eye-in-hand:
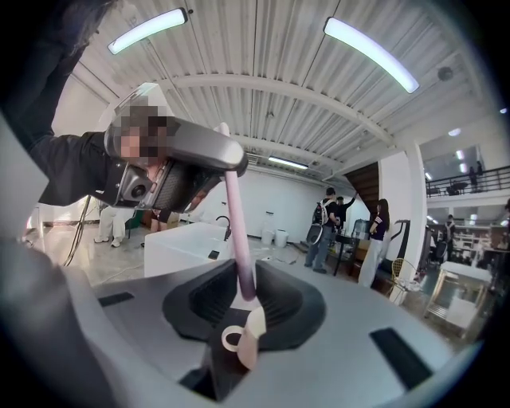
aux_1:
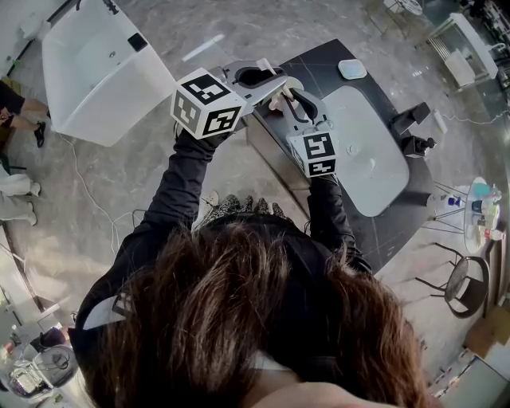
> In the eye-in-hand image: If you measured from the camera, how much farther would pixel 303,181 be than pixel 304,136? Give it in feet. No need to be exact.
Roughly 7 feet.
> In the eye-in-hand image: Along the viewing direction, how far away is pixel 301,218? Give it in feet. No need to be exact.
Roughly 15 feet.
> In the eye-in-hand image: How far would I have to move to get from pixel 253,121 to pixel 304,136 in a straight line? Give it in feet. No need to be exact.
Roughly 4 feet.
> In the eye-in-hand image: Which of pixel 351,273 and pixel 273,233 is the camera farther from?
Pixel 273,233.
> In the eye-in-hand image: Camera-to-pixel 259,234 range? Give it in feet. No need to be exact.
Roughly 15 feet.
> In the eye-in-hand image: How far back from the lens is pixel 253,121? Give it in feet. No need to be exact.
Roughly 8 feet.
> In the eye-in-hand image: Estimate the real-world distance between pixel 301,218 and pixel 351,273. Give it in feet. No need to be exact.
Roughly 9 feet.
